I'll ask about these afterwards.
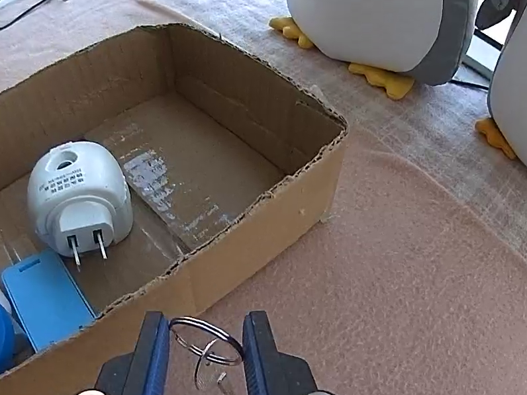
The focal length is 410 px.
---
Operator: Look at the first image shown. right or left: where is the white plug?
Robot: left
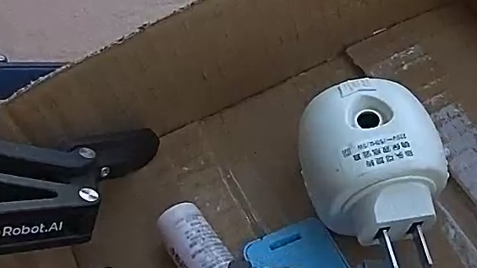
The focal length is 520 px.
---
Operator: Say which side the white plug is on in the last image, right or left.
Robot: right
